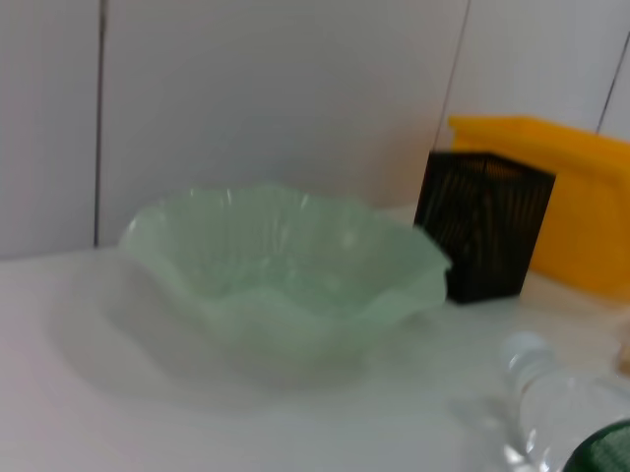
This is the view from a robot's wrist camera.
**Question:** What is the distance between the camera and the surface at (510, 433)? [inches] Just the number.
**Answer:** 13.1

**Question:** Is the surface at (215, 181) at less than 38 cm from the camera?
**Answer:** No.

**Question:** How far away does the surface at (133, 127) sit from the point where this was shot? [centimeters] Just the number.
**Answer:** 45.9

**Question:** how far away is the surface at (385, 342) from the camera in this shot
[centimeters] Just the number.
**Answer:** 40.3

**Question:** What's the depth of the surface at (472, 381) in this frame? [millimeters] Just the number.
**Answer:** 374

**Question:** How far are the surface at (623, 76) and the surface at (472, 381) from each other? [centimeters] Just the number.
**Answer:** 73.8

